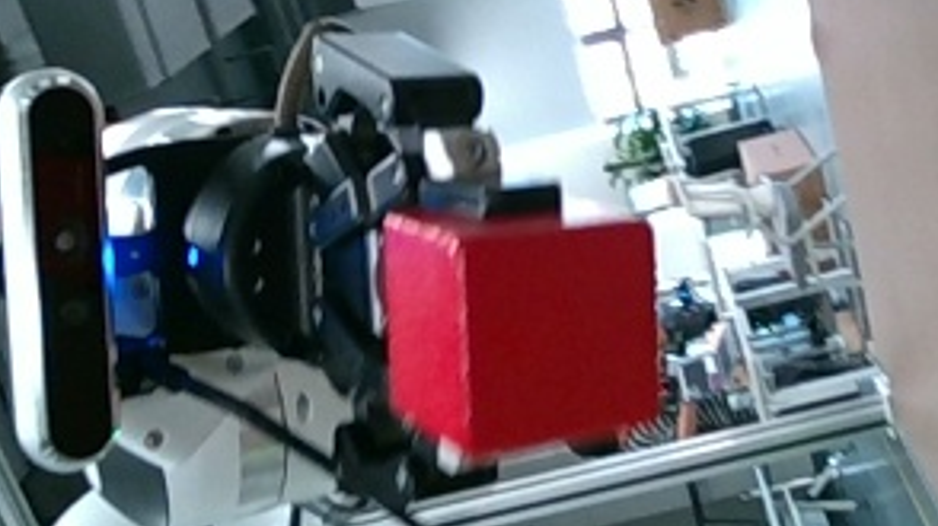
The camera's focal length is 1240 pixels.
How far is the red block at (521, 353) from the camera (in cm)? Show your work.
Physical size ≈ 4.8 cm
Edges: (521, 215), (521, 451)
Size in pixels = 451 − 215 = 236 px
Distance from the camera = focal length × physical size / size in pixels = 1240 × 4.8 / 236 = 25.2 cm
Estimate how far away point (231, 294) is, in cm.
33.6
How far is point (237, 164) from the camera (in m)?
0.345
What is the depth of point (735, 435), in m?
1.696
